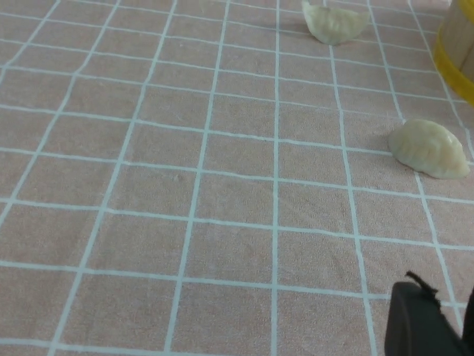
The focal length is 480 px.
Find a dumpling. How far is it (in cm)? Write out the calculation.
Pixel: (424, 146)
Edges: (394, 131), (469, 168)
Apparent span = √((469 - 394)² + (168 - 131)²) = 84 px
True span ≈ 5.6 cm
Distance from the camera = focal length · true span / apparent span = 480 · 5.6 / 84 = 32.0 cm
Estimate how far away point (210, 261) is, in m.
0.25
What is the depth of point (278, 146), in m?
0.32
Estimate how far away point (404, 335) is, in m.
0.10
